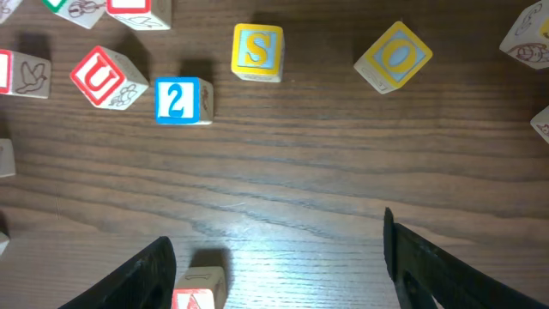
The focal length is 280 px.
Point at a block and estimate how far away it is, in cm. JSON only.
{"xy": [399, 54], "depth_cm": 16.4}
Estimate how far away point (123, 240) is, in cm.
22.5
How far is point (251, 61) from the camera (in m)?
0.173
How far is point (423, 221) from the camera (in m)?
0.201
